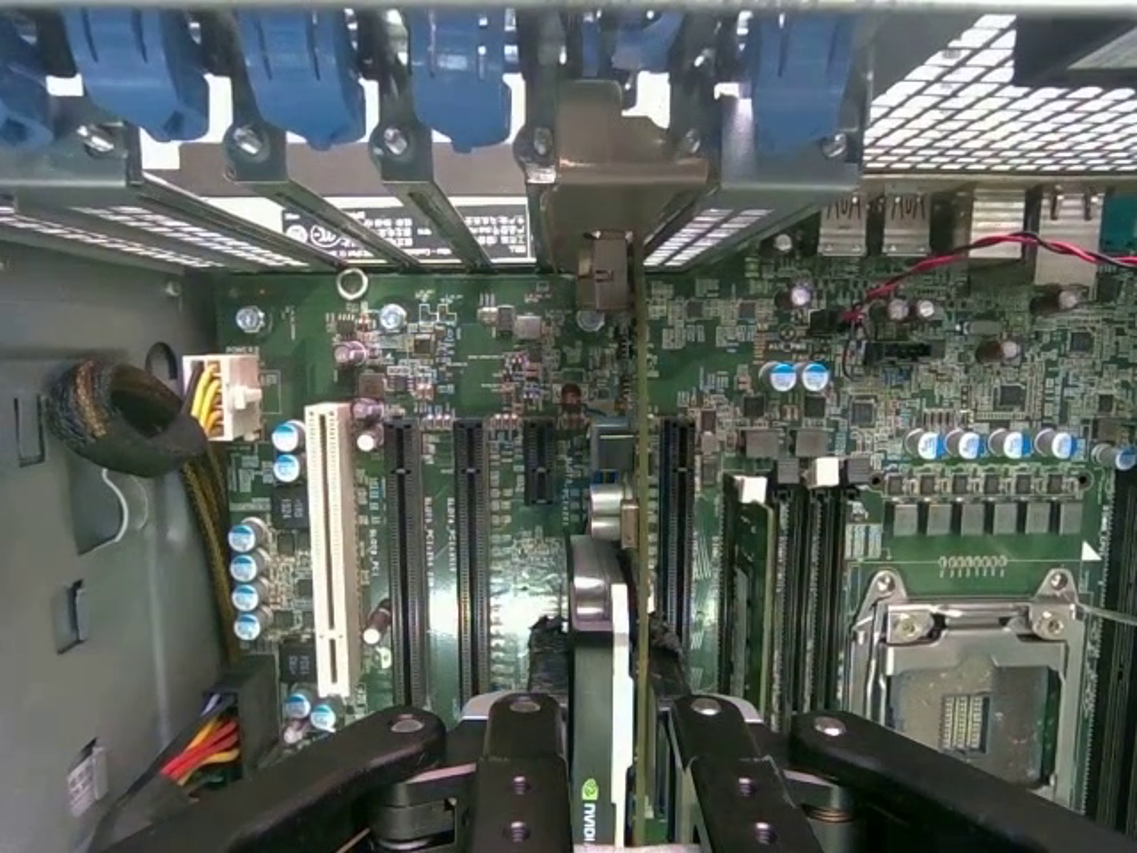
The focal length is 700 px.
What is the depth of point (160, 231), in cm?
13.3
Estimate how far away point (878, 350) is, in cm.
19.7
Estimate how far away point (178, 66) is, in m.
0.084
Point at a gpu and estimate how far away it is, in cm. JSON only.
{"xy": [603, 589], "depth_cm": 14.1}
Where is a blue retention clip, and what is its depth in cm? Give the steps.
Location: (304, 70)
Edge pixels: (252, 86), (355, 63)
Size in pixels = √((355 - 252)² + (86 - 63)²) = 106 px
True size ≈ 1.2 cm
Depth = focal length × true size / size in pixels = 700 × 1.2 / 106 = 7.9 cm
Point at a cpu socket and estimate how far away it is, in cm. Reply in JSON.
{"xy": [958, 685], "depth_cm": 22.1}
